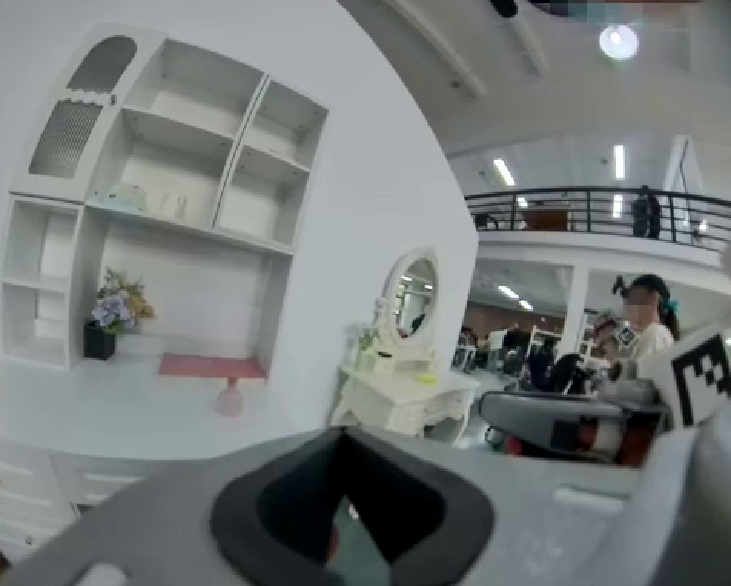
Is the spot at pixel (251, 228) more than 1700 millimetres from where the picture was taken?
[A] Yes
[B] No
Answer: B
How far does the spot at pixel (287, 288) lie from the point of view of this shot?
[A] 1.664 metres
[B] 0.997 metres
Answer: B
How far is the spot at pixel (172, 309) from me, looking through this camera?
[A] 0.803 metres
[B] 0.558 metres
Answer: A
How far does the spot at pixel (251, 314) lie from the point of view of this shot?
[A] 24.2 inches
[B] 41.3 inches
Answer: B
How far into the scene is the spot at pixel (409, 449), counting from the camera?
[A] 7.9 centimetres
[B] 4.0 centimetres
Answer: A
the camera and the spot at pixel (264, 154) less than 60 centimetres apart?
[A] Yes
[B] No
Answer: B
